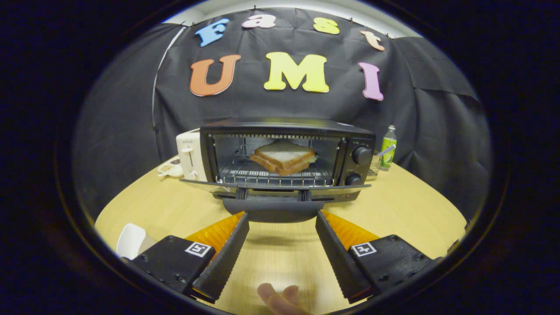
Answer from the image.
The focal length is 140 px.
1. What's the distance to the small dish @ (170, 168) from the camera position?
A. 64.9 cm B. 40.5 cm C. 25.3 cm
B
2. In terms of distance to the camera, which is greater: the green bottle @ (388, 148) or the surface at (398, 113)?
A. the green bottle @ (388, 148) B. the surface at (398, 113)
B
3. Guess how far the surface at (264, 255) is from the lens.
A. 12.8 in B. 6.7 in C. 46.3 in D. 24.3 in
B
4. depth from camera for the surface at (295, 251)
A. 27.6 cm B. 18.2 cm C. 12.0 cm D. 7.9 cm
B
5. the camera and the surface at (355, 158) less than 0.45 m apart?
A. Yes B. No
A
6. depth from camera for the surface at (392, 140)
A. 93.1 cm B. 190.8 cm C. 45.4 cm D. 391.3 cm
C
